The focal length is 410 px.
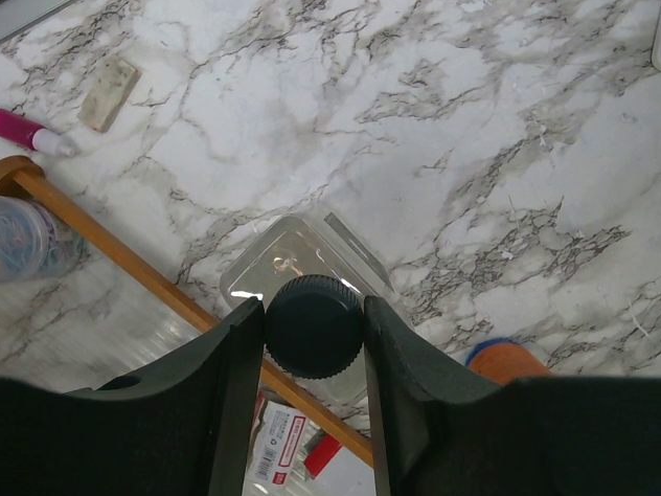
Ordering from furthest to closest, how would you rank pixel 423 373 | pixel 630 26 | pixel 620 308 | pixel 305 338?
1. pixel 620 308
2. pixel 630 26
3. pixel 305 338
4. pixel 423 373

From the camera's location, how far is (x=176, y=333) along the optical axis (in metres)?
0.332

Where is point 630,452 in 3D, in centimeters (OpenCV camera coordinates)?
(2.3, 1.5, 3.0)

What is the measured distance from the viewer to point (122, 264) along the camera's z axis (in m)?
0.300

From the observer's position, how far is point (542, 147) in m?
0.298

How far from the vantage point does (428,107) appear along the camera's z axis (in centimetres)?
29.9

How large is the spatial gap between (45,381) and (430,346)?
37.5 cm

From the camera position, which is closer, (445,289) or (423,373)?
(423,373)

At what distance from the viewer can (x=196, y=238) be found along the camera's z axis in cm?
32.1

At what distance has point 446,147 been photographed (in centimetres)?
30.2

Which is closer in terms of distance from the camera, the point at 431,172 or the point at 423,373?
the point at 423,373

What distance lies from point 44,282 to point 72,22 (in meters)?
0.200

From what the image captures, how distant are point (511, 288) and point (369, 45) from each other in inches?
8.26

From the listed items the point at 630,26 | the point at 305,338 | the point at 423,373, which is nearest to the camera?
the point at 423,373

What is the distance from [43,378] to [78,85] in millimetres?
241

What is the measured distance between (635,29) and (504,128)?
0.108 meters

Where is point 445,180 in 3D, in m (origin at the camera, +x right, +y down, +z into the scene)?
(0.085, -0.050, 0.305)

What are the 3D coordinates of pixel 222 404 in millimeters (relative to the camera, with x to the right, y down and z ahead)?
(-18, 26, 69)

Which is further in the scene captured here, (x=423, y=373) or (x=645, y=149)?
(x=645, y=149)

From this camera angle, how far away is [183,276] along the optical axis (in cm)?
32.6

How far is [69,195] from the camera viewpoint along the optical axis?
32.1cm

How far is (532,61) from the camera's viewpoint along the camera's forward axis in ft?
0.953

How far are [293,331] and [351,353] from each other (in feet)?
0.070
